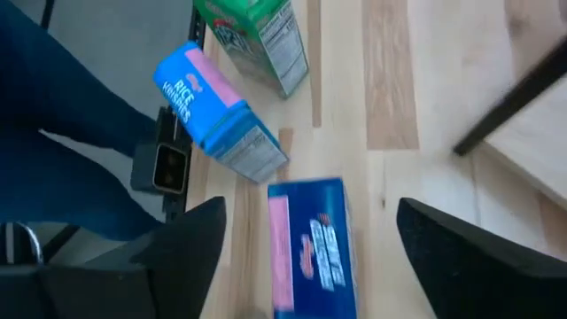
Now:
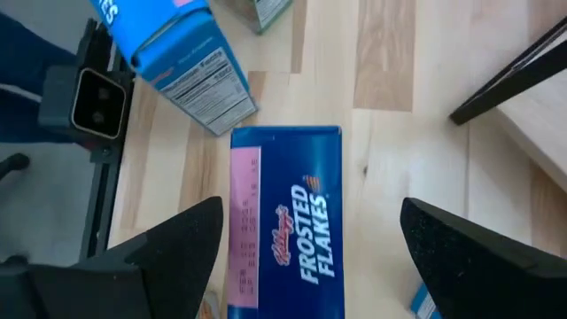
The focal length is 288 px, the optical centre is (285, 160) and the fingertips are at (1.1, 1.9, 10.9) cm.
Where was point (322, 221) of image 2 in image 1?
[333, 243]
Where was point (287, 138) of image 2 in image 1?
[306, 188]
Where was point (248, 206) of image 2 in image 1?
[282, 237]
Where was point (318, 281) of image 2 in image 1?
[334, 289]
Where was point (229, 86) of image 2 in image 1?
[264, 148]
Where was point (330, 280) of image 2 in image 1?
[343, 288]
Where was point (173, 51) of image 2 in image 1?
[225, 135]
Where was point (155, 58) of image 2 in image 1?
[214, 141]
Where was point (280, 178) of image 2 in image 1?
[302, 216]
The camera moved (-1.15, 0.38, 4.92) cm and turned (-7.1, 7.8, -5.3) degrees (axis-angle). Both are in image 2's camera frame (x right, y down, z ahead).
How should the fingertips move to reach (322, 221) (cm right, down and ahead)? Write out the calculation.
Same point in image 1: (333, 243)
Lens distortion: small
With the camera's turn undone = (333, 243) rotated by (7.1, -7.8, 5.3) degrees = (287, 207)
Shift in x = 287 − 322 = -35 px
Pixels from centre = 287 − 285 = 2 px
Depth = (focal length × move right − pixels from centre × move ahead) ÷ shift = (288 × (-1.15) − 2 × 4.92) ÷ (-35) = (-331.2 − 9.84) ÷ (-35) = -341.04 ÷ (-35) = 9.7 cm
Right of the camera = (x − centre x) × depth ÷ focal length = (322 − 285) × 9.7 ÷ 288 = 1.2 cm
Down from the camera = (y − centre y) × depth ÷ focal length = (221 − 160) × 9.7 ÷ 288 = 2.1 cm
Offset = (right, down, depth) − fingertips = (1.2, 2.1, 9.7) − (1.1, 1.9, 10.9) = (0.1, 0.2, -1.2) cm
If I closed now, would that point be between the fingertips? yes
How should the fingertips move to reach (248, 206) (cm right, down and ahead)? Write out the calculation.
Same point in image 1: (282, 237)
Lens distortion: small
With the camera's turn undone = (282, 237) rotated by (7.1, -7.8, 5.3) degrees = (238, 198)
Shift in x = 238 − 248 = -10 px
Pixels from centre = 238 − 285 = -47 px
Depth = (focal length × move right − pixels from centre × move ahead) ÷ shift = (288 × (-1.15) − (-47) × 4.92) ÷ (-10) = (-331.2 − (-231.24)) ÷ (-10) = -99.96 ÷ (-10) = 10.0 cm
Right of the camera = (x − centre x) × depth ÷ focal length = (248 − 285) × 10.0 ÷ 288 = -1.3 cm
Down from the camera = (y − centre y) × depth ÷ focal length = (206 − 160) × 10.0 ÷ 288 = 1.6 cm
Offset = (right, down, depth) − fingertips = (-1.3, 1.6, 10.0) − (1.1, 1.9, 10.9) = (-2.4, -0.3, -0.9) cm
If I closed now, would that point be between the fingertips? maybe
